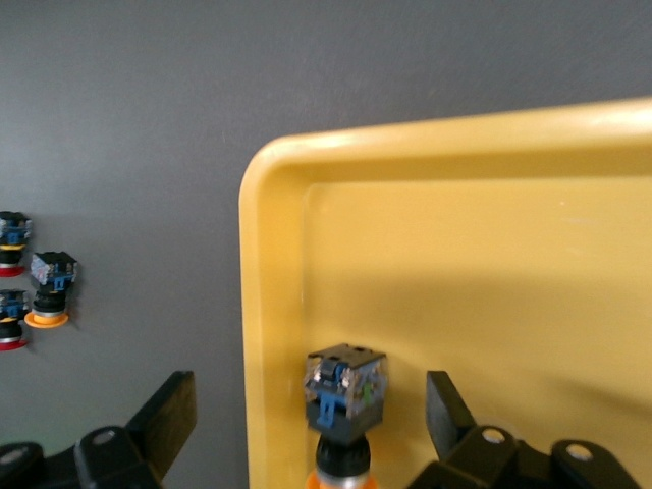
The yellow tray near (489, 233) appears at a camera distance of 18.4 centimeters.
Looking through the camera, the yellow-capped button near (346, 392) is about 19.0 centimeters away.
In camera coordinates, the spot at pixel (241, 417) has a depth of 29.9 centimeters.
The distance between the lens and the spot at pixel (147, 367) is 36.7 centimeters.
The spot at pixel (331, 198) is at a depth of 22.9 centimeters.
The spot at pixel (595, 294) appears at a camera distance of 16.3 centimeters.
